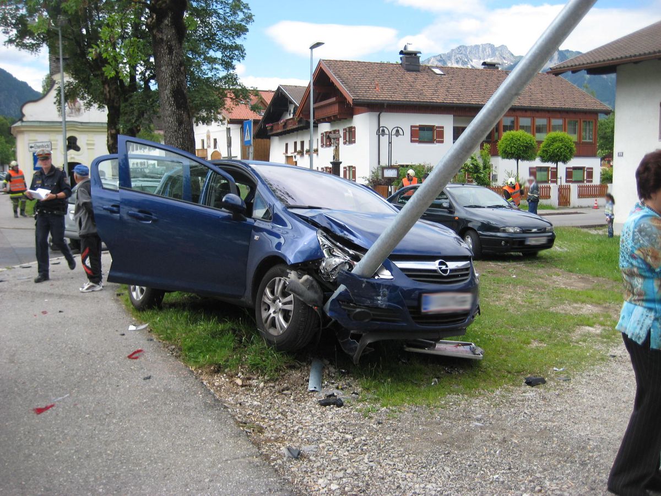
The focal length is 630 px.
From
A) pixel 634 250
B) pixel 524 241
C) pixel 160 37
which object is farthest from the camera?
pixel 524 241

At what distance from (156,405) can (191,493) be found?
4.45ft

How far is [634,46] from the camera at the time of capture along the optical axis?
19.7 metres

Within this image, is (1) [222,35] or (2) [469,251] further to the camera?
(1) [222,35]

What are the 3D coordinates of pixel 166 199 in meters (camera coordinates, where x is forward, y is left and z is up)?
(6.31, 1.63, 0.48)

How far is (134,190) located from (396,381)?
331 cm

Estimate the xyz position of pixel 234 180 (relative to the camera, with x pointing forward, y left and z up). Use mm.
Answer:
(6254, 947, 665)

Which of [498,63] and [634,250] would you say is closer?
[634,250]

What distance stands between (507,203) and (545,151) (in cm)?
2804

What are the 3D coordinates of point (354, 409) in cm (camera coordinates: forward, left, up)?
(460, -17, -117)

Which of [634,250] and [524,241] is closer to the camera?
[634,250]

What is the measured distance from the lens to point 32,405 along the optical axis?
457 centimetres

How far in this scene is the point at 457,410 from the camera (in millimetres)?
4617

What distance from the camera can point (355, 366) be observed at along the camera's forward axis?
5469 millimetres

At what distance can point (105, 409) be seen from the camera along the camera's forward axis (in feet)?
14.8

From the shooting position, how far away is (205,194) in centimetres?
634

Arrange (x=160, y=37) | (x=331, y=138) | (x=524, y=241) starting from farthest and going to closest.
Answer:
(x=331, y=138), (x=524, y=241), (x=160, y=37)

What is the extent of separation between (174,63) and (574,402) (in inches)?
321

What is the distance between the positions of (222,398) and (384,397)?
1.22 m

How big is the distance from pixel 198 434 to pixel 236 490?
0.82m

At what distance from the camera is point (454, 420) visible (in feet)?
14.5

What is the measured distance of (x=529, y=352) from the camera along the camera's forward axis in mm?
6105

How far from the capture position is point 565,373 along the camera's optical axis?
18.2ft
